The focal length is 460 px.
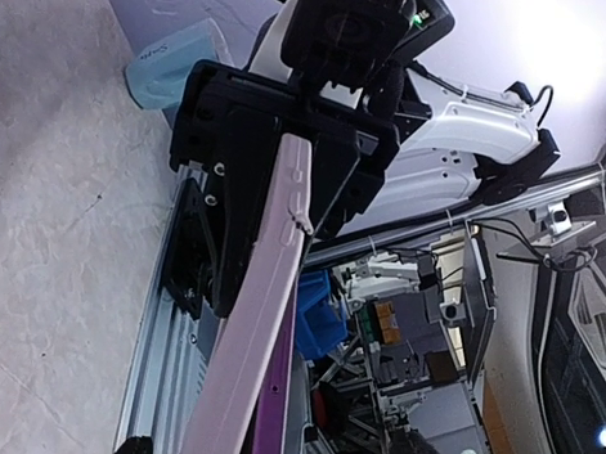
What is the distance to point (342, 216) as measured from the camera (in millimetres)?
227

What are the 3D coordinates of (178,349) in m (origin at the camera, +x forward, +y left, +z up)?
(0.413, 0.119, -0.117)

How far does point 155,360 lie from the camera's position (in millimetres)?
363

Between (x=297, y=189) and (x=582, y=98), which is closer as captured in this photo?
(x=297, y=189)

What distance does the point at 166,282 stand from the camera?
1.406 ft

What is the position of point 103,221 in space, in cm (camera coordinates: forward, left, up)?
(35.0, 16.4, 0.5)

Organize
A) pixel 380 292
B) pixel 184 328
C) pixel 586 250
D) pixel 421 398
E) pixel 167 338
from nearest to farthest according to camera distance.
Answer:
pixel 167 338 → pixel 184 328 → pixel 586 250 → pixel 380 292 → pixel 421 398

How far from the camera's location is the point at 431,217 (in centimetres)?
78.7

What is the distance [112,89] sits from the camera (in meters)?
0.427

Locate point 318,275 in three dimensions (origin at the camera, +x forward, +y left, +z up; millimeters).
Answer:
(809, -28, -87)

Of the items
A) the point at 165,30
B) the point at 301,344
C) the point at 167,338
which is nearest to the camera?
the point at 167,338

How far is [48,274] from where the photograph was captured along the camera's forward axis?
261mm

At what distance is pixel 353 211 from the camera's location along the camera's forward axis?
0.230 meters

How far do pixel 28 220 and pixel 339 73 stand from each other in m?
0.216

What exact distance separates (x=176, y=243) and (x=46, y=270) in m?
0.214

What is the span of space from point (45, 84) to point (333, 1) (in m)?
0.281

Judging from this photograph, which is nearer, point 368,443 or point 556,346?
point 368,443

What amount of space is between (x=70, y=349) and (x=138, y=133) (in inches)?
11.00

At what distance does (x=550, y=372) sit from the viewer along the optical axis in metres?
4.070

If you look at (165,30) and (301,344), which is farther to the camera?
(301,344)

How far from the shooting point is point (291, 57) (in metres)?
0.155

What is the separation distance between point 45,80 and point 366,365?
148.93 inches
